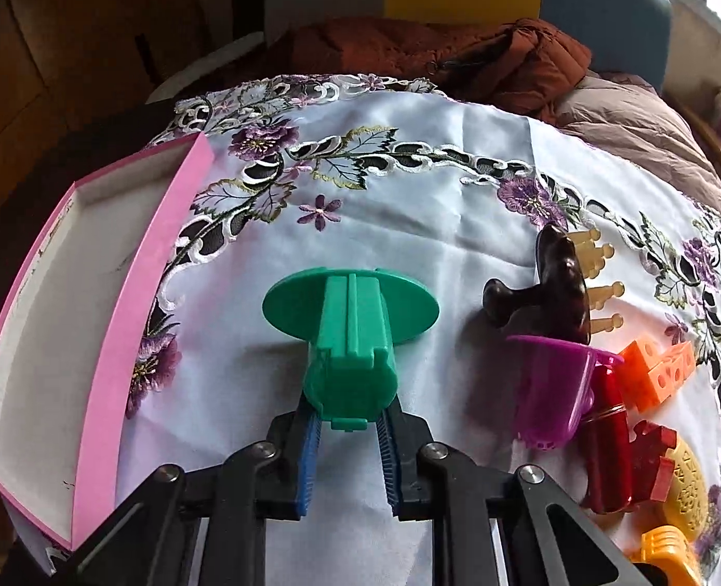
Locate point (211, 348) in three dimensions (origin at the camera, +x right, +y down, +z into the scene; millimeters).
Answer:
(-76, 28, 148)

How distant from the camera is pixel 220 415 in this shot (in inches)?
5.12

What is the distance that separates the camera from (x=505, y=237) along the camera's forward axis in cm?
18.1

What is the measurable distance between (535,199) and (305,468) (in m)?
0.221

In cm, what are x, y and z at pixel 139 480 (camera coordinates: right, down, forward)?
(-10.9, 9.3, 10.9)

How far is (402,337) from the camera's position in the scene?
0.460 ft

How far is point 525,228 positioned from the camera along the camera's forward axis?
0.184 metres

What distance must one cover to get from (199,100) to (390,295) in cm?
35.7

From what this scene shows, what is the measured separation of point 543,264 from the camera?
128mm

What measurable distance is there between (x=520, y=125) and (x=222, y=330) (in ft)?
1.011

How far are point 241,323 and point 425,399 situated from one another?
9.8 centimetres

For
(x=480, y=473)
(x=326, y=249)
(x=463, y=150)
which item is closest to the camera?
(x=480, y=473)

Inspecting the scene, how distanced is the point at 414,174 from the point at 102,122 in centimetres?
68.4

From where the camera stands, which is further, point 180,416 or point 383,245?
point 383,245

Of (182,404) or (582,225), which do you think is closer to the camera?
(182,404)

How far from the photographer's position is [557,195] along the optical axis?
20.3 centimetres

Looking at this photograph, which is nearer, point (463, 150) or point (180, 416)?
point (180, 416)

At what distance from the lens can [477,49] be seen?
1.344ft

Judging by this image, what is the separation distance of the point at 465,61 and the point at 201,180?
18.58 inches

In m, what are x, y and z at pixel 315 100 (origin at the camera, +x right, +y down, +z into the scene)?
(-0.045, -0.202, 0.287)

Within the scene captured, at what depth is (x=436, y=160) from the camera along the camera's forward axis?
0.221 metres

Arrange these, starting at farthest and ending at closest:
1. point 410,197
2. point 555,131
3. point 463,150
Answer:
point 555,131 > point 463,150 > point 410,197

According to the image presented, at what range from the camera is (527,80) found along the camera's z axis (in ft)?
1.232
